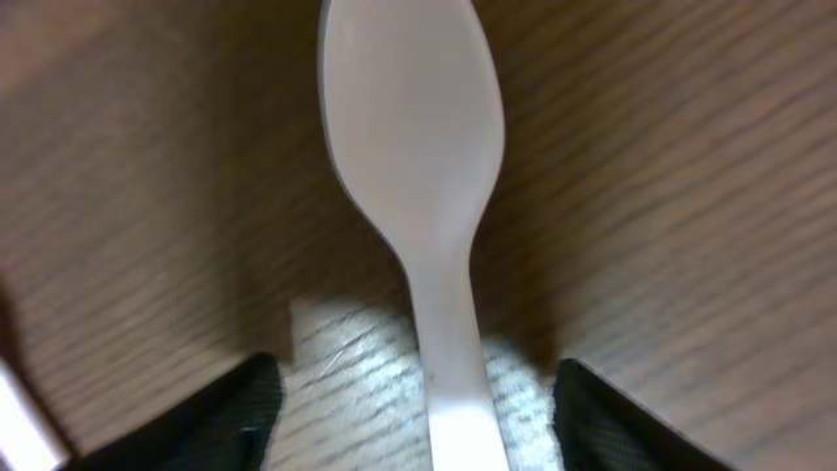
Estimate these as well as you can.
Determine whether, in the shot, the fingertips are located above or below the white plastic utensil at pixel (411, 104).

below

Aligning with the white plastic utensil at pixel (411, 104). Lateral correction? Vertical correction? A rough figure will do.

0mm left, 62mm up

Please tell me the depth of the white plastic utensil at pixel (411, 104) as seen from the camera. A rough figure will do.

about 69mm

